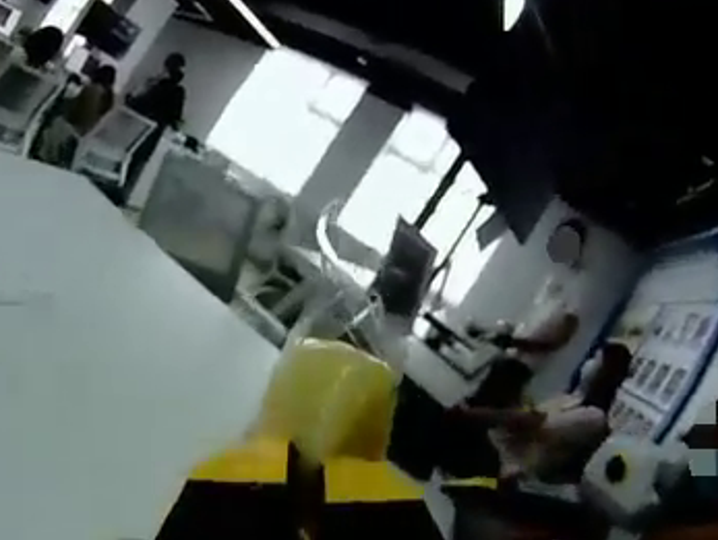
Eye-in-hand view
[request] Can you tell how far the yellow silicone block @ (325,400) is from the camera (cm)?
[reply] Its depth is about 11.7 cm.
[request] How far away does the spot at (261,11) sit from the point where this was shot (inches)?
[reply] Depth: 148.6 in.
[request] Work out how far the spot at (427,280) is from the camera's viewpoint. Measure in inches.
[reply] Somewhere near 43.7 in.
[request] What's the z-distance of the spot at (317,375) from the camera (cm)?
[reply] Around 12.0 cm.
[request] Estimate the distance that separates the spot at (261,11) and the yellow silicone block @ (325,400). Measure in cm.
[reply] Around 459.7 cm, point to point.
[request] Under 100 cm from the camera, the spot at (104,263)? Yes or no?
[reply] Yes.
